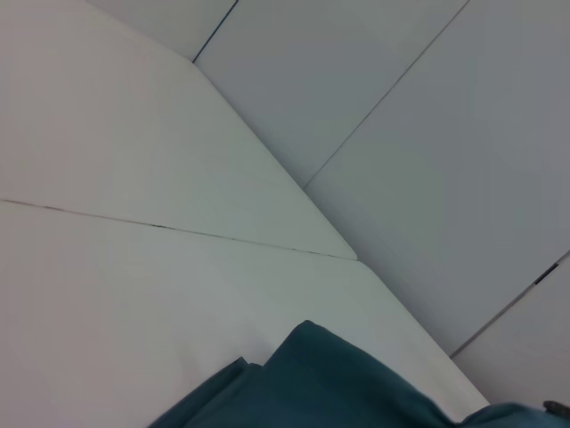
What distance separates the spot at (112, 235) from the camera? The camera is 44.3 cm from the spot at (112, 235).
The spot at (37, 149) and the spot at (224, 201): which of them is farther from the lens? The spot at (224, 201) is further away.
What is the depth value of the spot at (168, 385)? Estimated at 35.2 cm.
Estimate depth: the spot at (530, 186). About 80.8 cm.
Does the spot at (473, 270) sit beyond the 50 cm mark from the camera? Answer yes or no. Yes.
